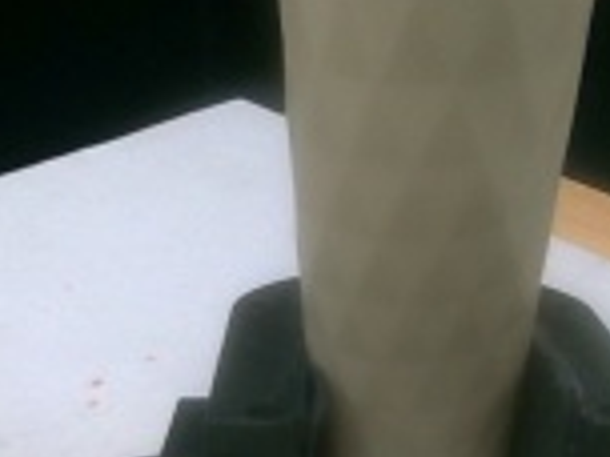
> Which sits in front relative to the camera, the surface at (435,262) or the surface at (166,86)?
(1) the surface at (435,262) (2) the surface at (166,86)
1
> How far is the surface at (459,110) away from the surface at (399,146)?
0.2 inches
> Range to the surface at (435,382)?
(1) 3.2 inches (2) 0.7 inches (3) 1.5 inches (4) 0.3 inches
1
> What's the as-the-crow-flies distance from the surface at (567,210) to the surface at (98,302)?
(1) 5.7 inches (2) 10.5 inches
2
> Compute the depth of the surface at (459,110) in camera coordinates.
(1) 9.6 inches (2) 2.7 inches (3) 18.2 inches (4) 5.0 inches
2
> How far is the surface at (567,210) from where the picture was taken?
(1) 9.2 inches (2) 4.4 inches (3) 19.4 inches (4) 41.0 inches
3
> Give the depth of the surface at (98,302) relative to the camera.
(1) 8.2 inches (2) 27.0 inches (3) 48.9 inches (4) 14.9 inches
4
